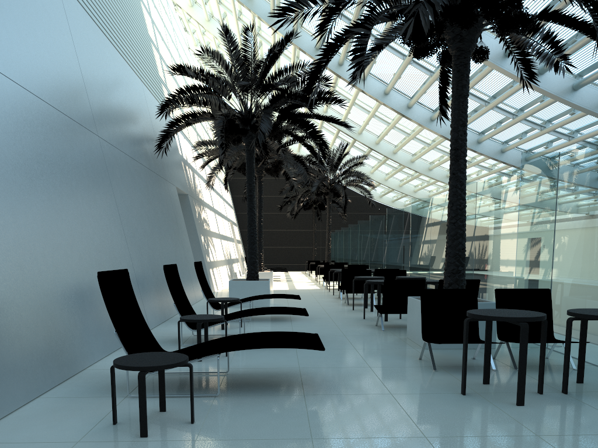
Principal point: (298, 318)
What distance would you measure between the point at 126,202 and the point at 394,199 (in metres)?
29.3

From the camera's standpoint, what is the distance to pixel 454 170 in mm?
7242

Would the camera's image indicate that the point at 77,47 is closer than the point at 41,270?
No

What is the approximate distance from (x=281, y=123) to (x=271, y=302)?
453 centimetres

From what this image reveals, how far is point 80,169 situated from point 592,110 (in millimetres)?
12112

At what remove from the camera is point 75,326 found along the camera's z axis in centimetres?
581

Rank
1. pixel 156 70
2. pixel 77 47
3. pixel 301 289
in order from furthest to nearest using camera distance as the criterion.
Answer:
1. pixel 301 289
2. pixel 156 70
3. pixel 77 47

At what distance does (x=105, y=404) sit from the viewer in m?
4.46

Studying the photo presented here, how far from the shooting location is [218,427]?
3.86 metres

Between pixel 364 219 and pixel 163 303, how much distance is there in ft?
95.6

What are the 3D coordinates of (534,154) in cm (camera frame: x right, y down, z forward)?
(312, -218, 673)

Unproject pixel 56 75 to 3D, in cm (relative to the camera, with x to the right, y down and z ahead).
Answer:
(-334, -335, 701)

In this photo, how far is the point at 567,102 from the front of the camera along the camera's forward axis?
1269 centimetres

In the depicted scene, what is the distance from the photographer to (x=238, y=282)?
1247 centimetres

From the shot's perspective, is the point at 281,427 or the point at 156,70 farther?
the point at 156,70

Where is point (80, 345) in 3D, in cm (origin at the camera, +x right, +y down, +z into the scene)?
(-250, 31, 583)

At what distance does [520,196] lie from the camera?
6797 millimetres

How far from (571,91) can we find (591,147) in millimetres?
8106

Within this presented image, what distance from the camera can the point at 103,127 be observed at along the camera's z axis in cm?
866

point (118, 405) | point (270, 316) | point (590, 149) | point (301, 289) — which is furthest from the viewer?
point (301, 289)

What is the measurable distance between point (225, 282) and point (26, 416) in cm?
1716

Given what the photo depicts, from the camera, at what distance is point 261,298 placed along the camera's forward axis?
986 centimetres

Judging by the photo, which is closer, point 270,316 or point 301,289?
point 270,316
